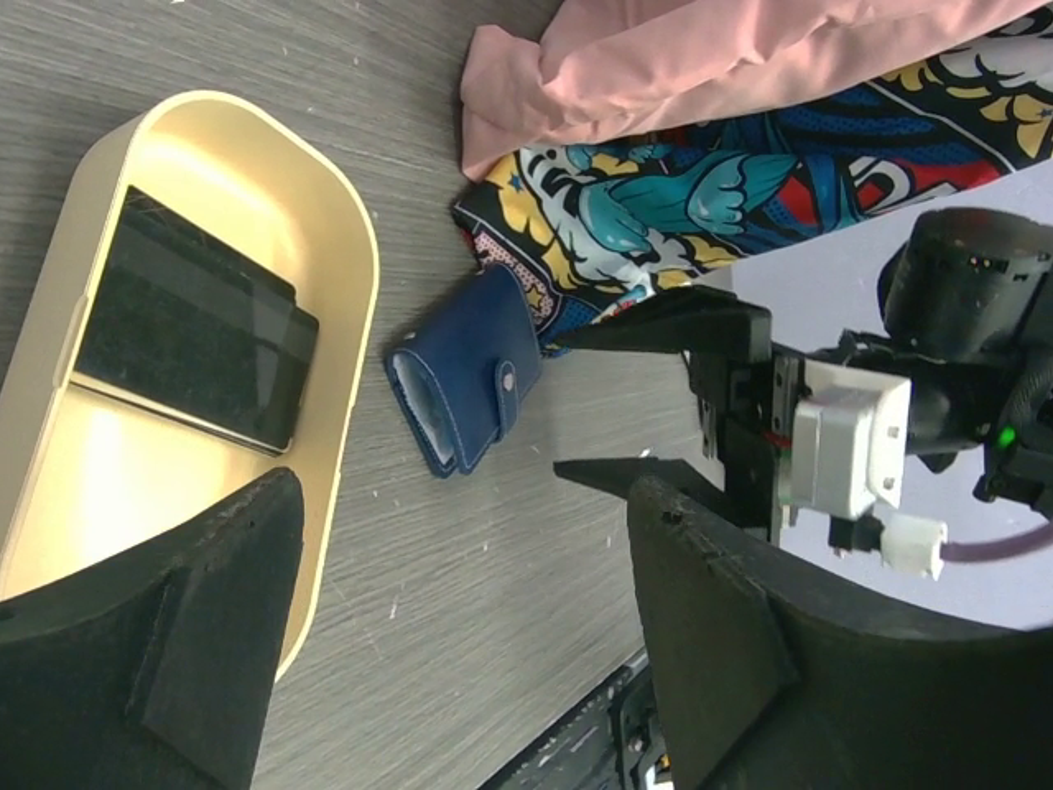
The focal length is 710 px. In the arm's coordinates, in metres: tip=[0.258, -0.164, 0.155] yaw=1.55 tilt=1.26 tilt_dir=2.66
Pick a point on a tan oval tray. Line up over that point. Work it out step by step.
Tan oval tray: at (97, 473)
Spot straight below the gripper: (119, 490)
Error right in the picture ≈ -0.007 m
Error up in the picture ≈ 0.006 m
Picture right, in the arm's axes = (cos(yaw), sin(yaw)) = (cos(1.55), sin(1.55)) = (0.021, 1.000)
Picture up, in the arm's axes = (-sin(yaw), cos(yaw)) = (-1.000, 0.021)
Move = error right × picture right + error up × picture up = -0.007 × (0.021, 1.000) + 0.006 × (-1.000, 0.021) = (-0.006, -0.007) m
Target = tip + move = (0.258, -0.164) + (-0.006, -0.007) = (0.252, -0.171) m
Length of the move = √((-0.006)² + (-0.007)²) = 0.009 m
Lined up already (within 0.02 m)? 0.009 < 0.02, so yes
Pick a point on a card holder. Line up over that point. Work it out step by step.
Card holder: at (466, 362)
Spot straight below the gripper: (119, 490)
Error right in the picture ≈ 0.159 m
Error up in the picture ≈ 0.065 m
Picture right, in the arm's axes = (cos(yaw), sin(yaw)) = (cos(1.55), sin(1.55)) = (0.021, 1.000)
Picture up, in the arm's axes = (-sin(yaw), cos(yaw)) = (-1.000, 0.021)
Move = error right × picture right + error up × picture up = 0.159 × (0.021, 1.000) + 0.065 × (-1.000, 0.021) = (-0.062, 0.160) m
Target = tip + move = (0.258, -0.164) + (-0.062, 0.160) = (0.196, -0.004) m
Length of the move = √((-0.062)² + 0.160²) = 0.172 m
Lined up already (within 0.02 m)? 0.172 ≥ 0.02, so no
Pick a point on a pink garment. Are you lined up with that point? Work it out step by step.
Pink garment: at (640, 66)
Spot straight below the gripper: (119, 490)
Error right in the picture ≈ 0.151 m
Error up in the picture ≈ 0.184 m
Picture right, in the arm's axes = (cos(yaw), sin(yaw)) = (cos(1.55), sin(1.55)) = (0.021, 1.000)
Picture up, in the arm's axes = (-sin(yaw), cos(yaw)) = (-1.000, 0.021)
Move = error right × picture right + error up × picture up = 0.151 × (0.021, 1.000) + 0.184 × (-1.000, 0.021) = (-0.181, 0.155) m
Target = tip + move = (0.258, -0.164) + (-0.181, 0.155) = (0.077, -0.009) m
Length of the move = √((-0.181)² + 0.155²) = 0.238 m
Lined up (within 0.02 m)? 0.238 ≥ 0.02, so no
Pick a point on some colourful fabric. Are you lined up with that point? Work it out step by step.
Colourful fabric: at (611, 218)
Spot straight below the gripper: (119, 490)
Error right in the picture ≈ 0.274 m
Error up in the picture ≈ 0.174 m
Picture right, in the arm's axes = (cos(yaw), sin(yaw)) = (cos(1.55), sin(1.55)) = (0.021, 1.000)
Picture up, in the arm's axes = (-sin(yaw), cos(yaw)) = (-1.000, 0.021)
Move = error right × picture right + error up × picture up = 0.274 × (0.021, 1.000) + 0.174 × (-1.000, 0.021) = (-0.168, 0.278) m
Target = tip + move = (0.258, -0.164) + (-0.168, 0.278) = (0.090, 0.114) m
Length of the move = √((-0.168)² + 0.278²) = 0.325 m
Lined up (within 0.02 m)? 0.325 ≥ 0.02, so no
